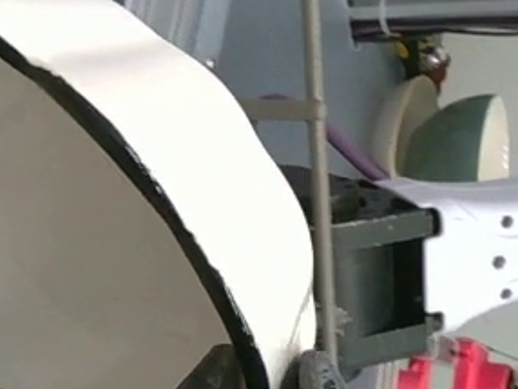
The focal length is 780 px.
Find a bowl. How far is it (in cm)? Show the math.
Location: (457, 147)
Edge pixels: (410, 141), (508, 137)
Size in the image = sqrt((508 - 410)^2 + (141 - 137)^2) = 98 px
Physical size ≈ 9.0 cm
Depth = focal length * physical size / size in the image = 780 * 9.0 / 98 = 71.6 cm
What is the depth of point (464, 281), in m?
0.34
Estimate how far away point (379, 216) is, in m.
0.32
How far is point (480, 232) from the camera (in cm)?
34.0
